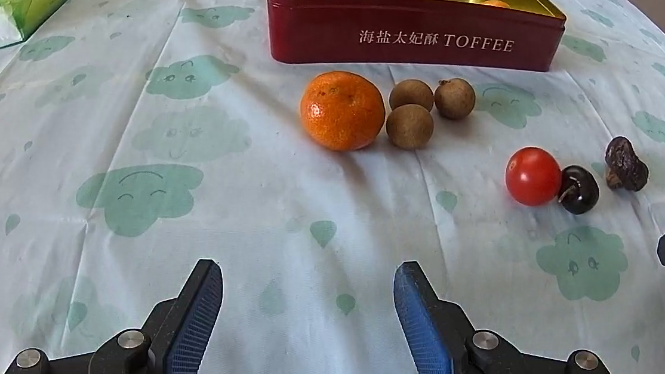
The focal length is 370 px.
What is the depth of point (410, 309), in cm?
10.1
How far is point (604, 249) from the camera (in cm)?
15.0
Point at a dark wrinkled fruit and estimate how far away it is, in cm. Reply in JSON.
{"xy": [578, 197], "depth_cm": 15.4}
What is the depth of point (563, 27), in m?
0.223
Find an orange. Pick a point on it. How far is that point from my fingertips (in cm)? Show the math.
Where the fingertips would meet: pixel (306, 267), depth ≈ 13.1 cm
Orange: pixel (342, 108), depth ≈ 17.0 cm
Ahead = object depth − fingertip depth = 17.0 − 13.1 = 3.9 cm
Right of the fingertips ≈ 1.7 cm
Down from the fingertips ≈ -6.4 cm
Total distance = √(ahead² + right² + down²) = √(3.9² + 1.7² + (-6.4)²) = 7.7 cm
